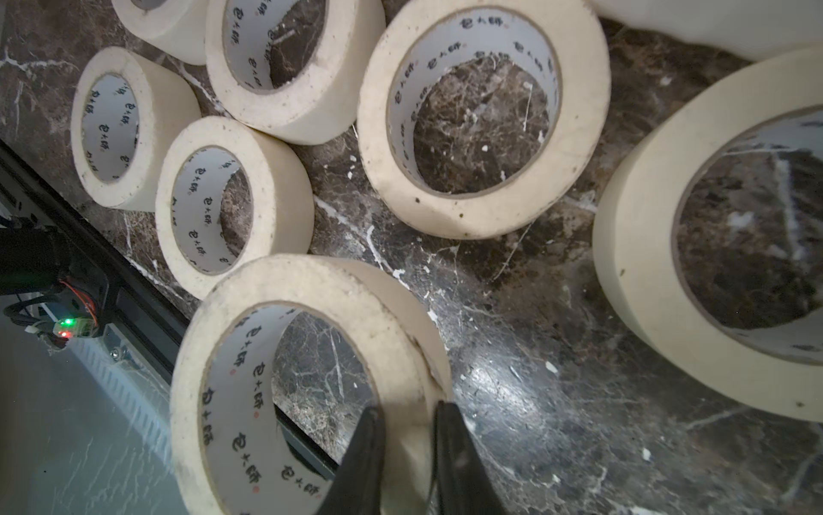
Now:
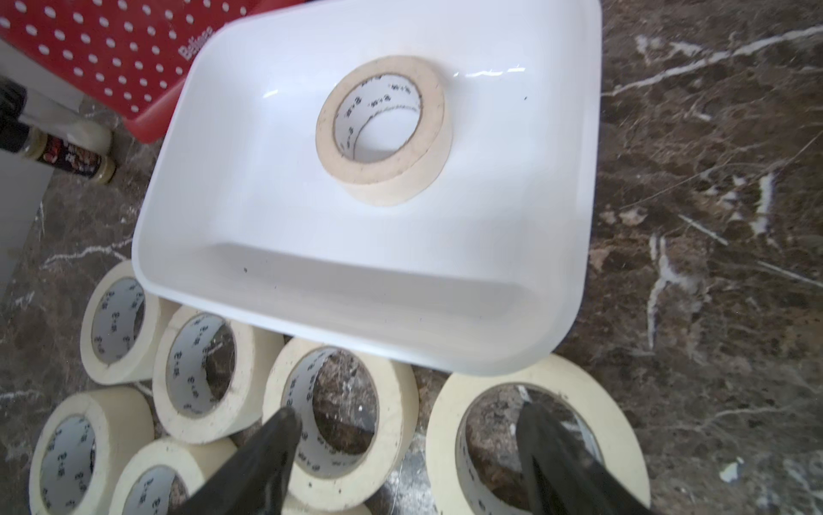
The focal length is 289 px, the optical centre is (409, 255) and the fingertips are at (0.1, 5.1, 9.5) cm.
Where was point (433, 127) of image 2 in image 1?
out of view
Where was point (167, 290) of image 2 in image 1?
out of view
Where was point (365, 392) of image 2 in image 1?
[499, 128]
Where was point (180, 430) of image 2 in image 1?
[240, 107]
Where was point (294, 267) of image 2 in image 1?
out of view
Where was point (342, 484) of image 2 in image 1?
[467, 208]
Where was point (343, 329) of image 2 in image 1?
out of view
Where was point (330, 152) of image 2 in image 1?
out of view
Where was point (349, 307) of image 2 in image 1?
out of view
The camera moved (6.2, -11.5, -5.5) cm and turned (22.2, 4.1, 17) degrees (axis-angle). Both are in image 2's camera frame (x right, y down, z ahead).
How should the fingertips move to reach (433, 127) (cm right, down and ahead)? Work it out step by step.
In image 1: out of view, so can't triangulate
Depth ≈ 21.9 cm
Right of the camera ≈ 1.8 cm
Down from the camera ≈ -9.1 cm
Offset = (right, down, depth) - fingertips = (1.8, -9.1, 21.9) - (0.1, 5.1, 9.5) = (1.7, -14.2, 12.4) cm
Would the fingertips close on that exact spot? no
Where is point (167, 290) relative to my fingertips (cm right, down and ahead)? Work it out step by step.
In image 1: out of view, so can't triangulate
Depth ≈ 22.7 cm
Right of the camera ≈ -19.1 cm
Down from the camera ≈ 2.6 cm
Offset = (right, down, depth) - fingertips = (-19.1, 2.6, 22.7) - (0.1, 5.1, 9.5) = (-19.2, -2.5, 13.2) cm
Would the fingertips close on that exact spot? no
